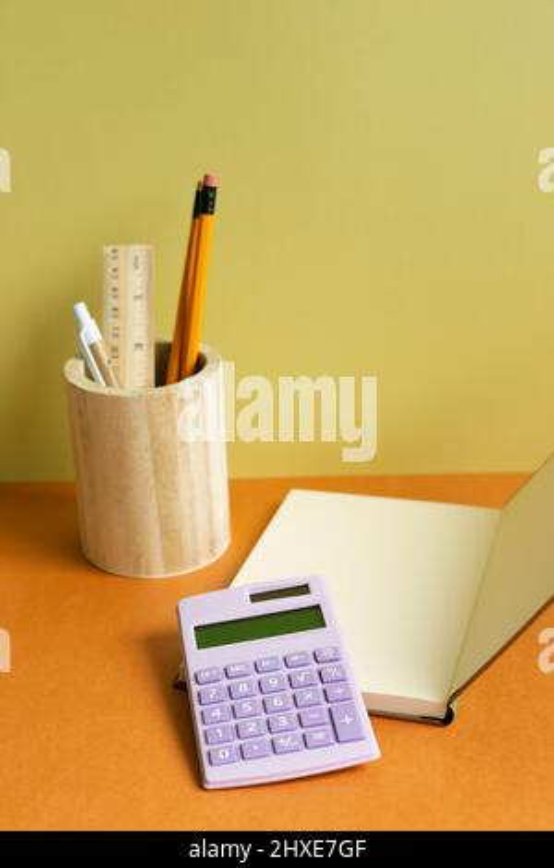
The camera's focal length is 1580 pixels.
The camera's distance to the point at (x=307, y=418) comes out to 88.9 centimeters.
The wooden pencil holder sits 77.5 centimeters from the camera.
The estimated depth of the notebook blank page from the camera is 78.7 centimeters.
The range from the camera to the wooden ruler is 80.4 centimeters.
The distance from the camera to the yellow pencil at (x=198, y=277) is 78.0 centimeters.
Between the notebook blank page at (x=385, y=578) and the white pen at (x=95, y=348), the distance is 18.5 centimeters.
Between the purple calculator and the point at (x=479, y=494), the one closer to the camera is the purple calculator.
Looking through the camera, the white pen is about 78.6 centimeters away.
